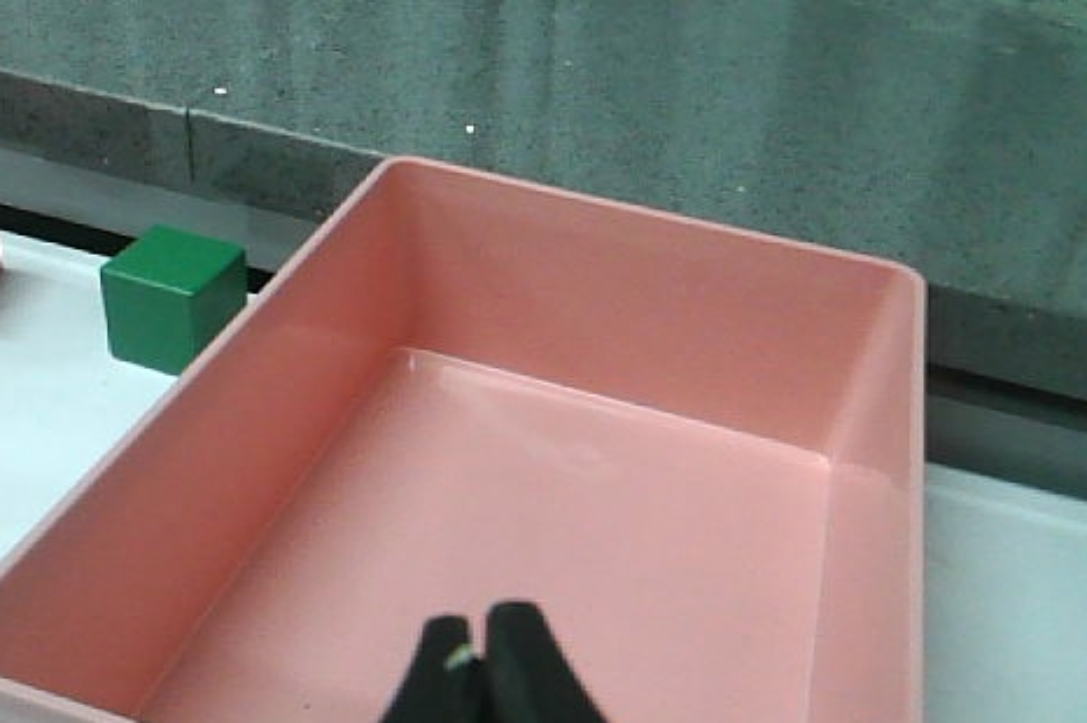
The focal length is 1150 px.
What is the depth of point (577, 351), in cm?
53.9
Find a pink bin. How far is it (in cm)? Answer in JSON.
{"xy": [437, 271], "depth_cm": 53.8}
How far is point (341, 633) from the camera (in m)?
0.417
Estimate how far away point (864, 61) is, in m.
0.713
